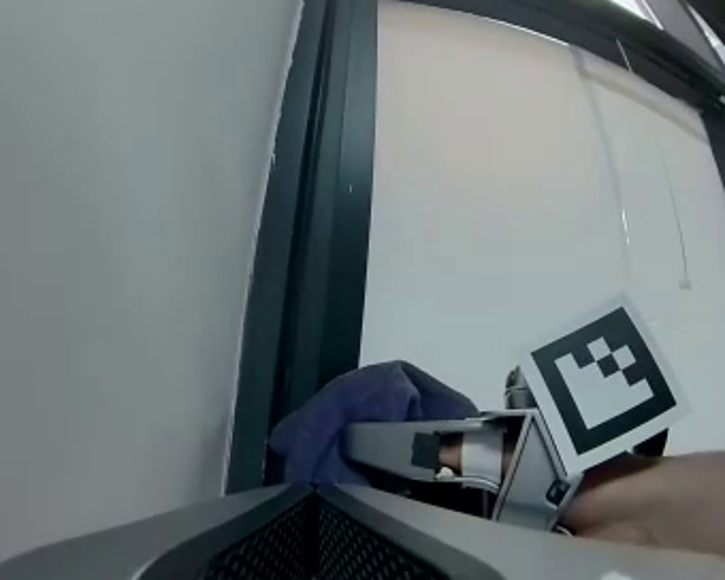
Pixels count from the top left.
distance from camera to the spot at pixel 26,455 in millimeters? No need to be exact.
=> About 79 millimetres.
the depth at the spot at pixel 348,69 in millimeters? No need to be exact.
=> The spot at pixel 348,69 sits about 324 millimetres away.
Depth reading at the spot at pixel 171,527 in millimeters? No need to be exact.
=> The spot at pixel 171,527 sits about 58 millimetres away.
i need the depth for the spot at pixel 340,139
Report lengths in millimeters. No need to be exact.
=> Roughly 302 millimetres.
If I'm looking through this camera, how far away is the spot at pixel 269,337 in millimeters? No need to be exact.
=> That's 247 millimetres.
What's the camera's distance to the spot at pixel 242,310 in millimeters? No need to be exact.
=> It's about 262 millimetres away.
